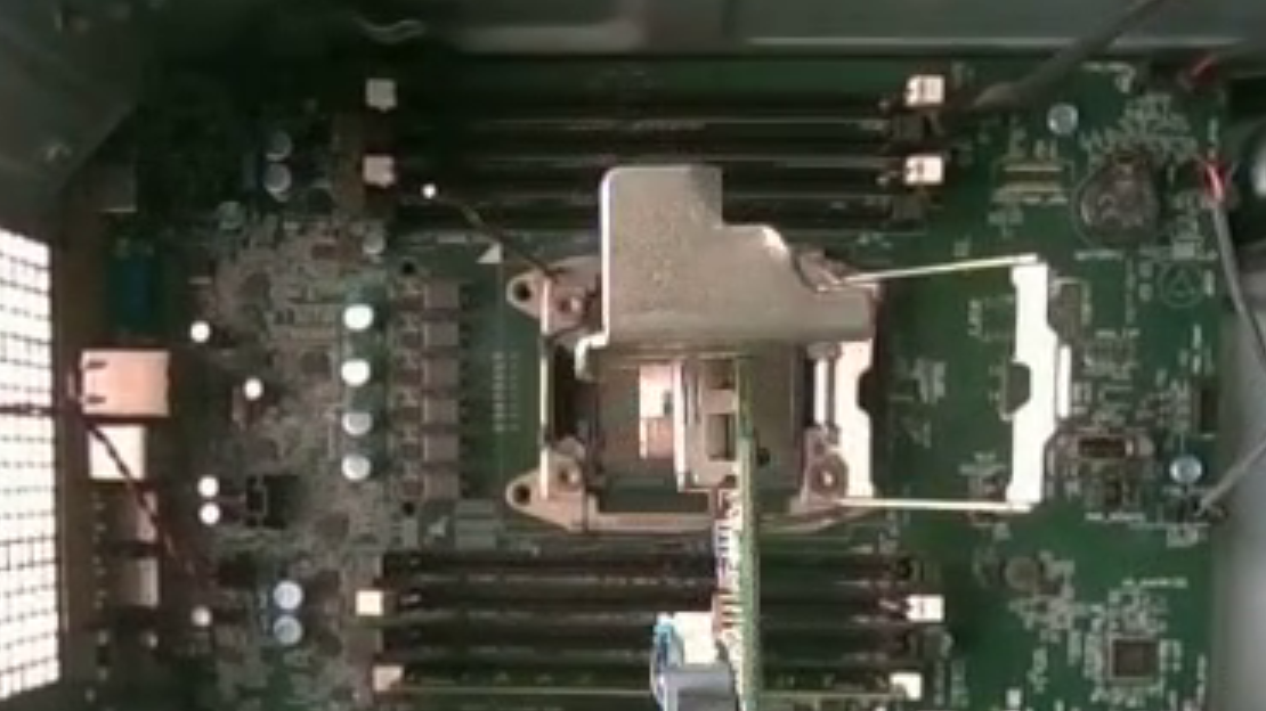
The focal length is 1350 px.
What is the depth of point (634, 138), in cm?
36.7
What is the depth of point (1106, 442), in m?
0.358
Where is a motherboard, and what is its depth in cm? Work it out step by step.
Pixel: (422, 271)
Edges: (188, 563), (1207, 568)
Size in pixels = sqrt((1207 - 188)^2 + (568 - 563)^2) = 1019 px
Real size ≈ 28.1 cm
Distance from the camera = focal length * real size / size in pixels = 1350 * 28.1 / 1019 = 37.2 cm
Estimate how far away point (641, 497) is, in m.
0.372
